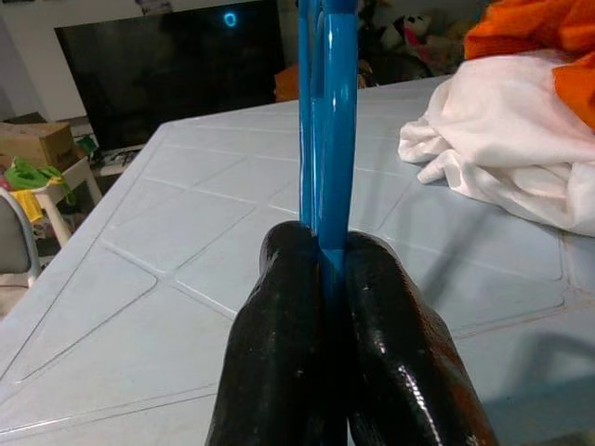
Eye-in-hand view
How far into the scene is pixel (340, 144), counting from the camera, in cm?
7.2 centimetres
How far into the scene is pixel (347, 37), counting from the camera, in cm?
7.1 centimetres
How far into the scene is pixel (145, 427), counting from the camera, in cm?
14.2 centimetres
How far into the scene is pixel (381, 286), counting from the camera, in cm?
6.6 centimetres
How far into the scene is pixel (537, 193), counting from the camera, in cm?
23.4 centimetres
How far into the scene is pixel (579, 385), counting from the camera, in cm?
13.8 centimetres
